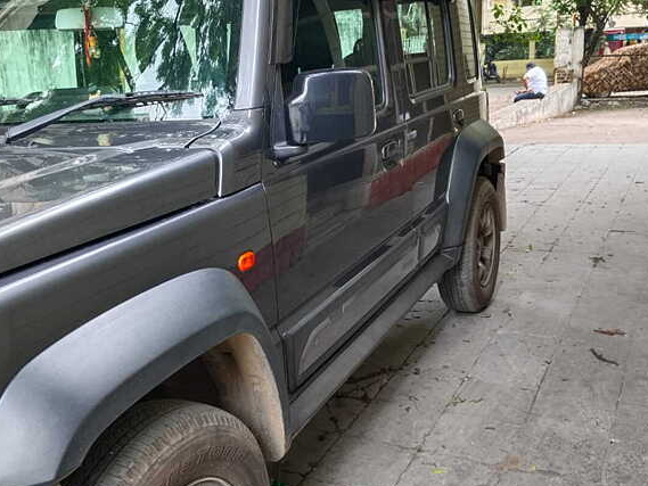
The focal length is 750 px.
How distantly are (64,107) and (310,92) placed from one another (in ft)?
2.53

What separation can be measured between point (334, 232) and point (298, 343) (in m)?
0.45

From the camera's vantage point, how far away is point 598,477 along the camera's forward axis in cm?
300

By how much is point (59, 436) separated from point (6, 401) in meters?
0.12

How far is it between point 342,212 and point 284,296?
499 millimetres

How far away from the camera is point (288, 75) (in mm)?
2449

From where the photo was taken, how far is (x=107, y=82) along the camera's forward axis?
2.41 meters

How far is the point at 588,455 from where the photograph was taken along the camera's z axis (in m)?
3.16

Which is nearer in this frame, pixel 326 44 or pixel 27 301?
pixel 27 301

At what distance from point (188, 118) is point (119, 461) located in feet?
3.43

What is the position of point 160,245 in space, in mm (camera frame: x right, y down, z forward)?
(-395, 6, 1809)

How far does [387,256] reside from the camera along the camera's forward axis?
129 inches

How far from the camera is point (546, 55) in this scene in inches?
1404

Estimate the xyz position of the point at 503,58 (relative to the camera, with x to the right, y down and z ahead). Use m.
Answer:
(8.77, -8.99, 36.92)

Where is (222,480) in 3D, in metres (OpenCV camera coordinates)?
(-0.27, 0.62, 1.96)

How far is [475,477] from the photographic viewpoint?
3046mm

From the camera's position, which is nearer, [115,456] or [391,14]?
[115,456]

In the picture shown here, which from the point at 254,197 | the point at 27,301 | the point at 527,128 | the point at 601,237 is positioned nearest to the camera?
the point at 27,301

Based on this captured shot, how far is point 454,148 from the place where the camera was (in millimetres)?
4165

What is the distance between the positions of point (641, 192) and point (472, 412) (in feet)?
18.7

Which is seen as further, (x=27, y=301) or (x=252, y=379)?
(x=252, y=379)

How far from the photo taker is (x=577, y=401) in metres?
3.66

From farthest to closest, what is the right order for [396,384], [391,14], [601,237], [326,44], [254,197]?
1. [601,237]
2. [396,384]
3. [391,14]
4. [326,44]
5. [254,197]
